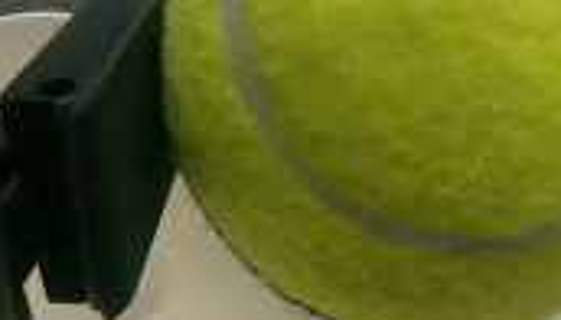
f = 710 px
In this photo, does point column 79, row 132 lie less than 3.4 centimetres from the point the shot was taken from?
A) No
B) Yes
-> A) No
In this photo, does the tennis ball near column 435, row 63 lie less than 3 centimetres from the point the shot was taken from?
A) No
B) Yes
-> A) No
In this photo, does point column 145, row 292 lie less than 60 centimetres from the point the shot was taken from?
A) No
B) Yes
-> B) Yes
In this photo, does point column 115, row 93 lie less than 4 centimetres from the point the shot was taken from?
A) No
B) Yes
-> A) No
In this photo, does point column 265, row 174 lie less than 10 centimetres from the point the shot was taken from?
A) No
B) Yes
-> B) Yes
